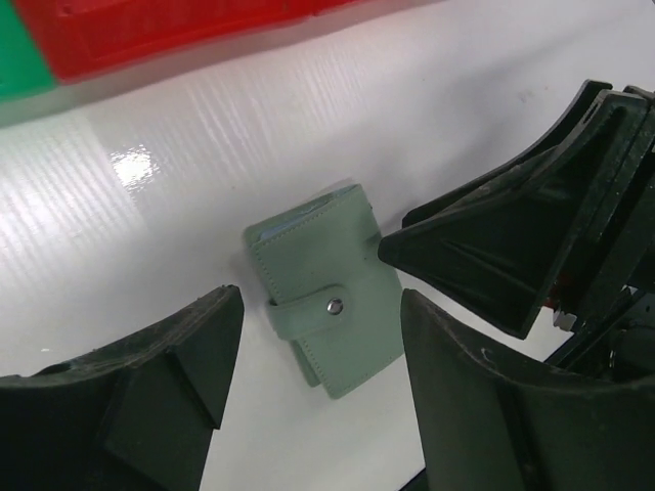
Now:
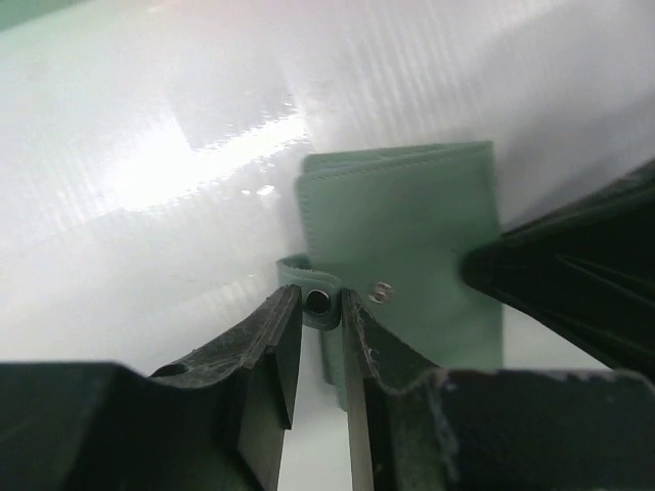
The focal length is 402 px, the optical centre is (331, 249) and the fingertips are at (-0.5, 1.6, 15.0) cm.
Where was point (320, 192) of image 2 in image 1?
[271, 252]
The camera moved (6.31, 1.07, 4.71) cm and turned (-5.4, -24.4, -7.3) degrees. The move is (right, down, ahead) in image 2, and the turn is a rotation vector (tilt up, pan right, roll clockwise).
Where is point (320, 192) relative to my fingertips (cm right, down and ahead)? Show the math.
Same point in image 1: (271, 252)
Lens distortion: small
Without the rotation = (271, 252) rotated by (5.4, 24.4, 7.3) degrees = (448, 216)
Parallax in x = 448 - 320 = 128 px
Pixels from centre = 448 - 331 = 117 px
Depth = (focal length * move right - pixels from centre * move ahead) / parallax = (402 * 6.31 - 117 * 4.71) / 128 = (2536.62 - 551.07) / 128 = 1985.55 / 128 = 15.5 cm
Right of the camera = (x - centre x) * depth / focal length = (320 - 331) * 15.5 / 402 = -0.4 cm
Down from the camera = (y - centre y) * depth / focal length = (192 - 249) * 15.5 / 402 = -2.2 cm
From the fingertips = (right, down, depth) - fingertips = (-0.4, -2.2, 15.5) - (-0.5, 1.6, 15.0) = (0.1, -3.8, 0.5) cm
Is that point where the fingertips would close? no
